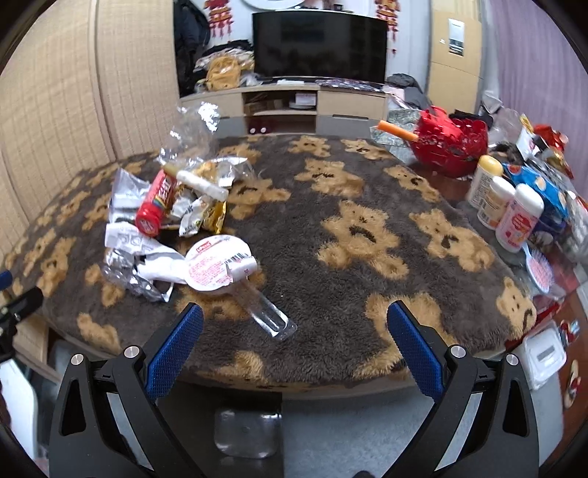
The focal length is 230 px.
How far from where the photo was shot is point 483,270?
208 millimetres

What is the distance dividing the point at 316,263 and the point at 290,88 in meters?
1.488

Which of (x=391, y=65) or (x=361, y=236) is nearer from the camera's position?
(x=361, y=236)

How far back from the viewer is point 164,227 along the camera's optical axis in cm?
23.2

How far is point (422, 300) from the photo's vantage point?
18.9 centimetres

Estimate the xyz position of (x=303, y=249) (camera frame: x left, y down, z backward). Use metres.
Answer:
(-0.010, 0.009, -0.243)

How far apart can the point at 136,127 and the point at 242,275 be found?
1003 millimetres

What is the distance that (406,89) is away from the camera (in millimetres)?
1341

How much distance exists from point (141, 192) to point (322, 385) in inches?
11.88

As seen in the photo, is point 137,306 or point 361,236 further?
point 361,236

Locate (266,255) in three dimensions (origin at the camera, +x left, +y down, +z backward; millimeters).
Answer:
(28, 15, -237)

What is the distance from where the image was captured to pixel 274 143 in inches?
19.43

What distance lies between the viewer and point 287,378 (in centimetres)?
15.6

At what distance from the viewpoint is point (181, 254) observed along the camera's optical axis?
216 millimetres

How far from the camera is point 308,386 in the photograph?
0.166 m

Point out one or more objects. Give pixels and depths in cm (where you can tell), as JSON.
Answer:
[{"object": "red basket", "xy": [447, 143], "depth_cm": 34.7}, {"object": "clear plastic sleeve", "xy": [269, 313]}, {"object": "bin", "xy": [250, 430]}, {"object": "pink brush", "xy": [538, 268]}, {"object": "blue packet", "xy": [544, 186]}]

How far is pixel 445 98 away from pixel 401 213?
1752 millimetres

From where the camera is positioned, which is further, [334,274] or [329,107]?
[329,107]
